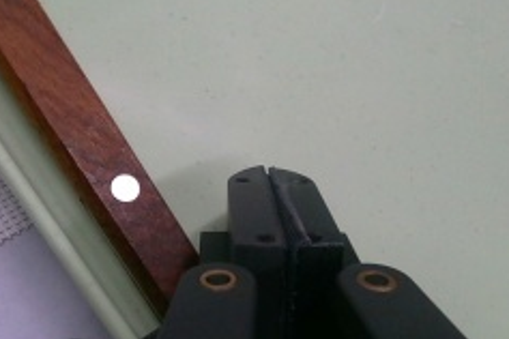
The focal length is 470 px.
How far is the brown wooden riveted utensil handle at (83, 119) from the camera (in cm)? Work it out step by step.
Physical span ≈ 1.4 cm
Endpoints: (47, 144), (105, 106)
Span in the image = √((105 - 47)² + (144 - 106)²) = 69 px
Distance from the camera = focal length · physical span / span in the image = 470 · 1.4 / 69 = 9.5 cm
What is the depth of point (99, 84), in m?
0.11
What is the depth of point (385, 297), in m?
0.07
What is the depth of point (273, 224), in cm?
8.2
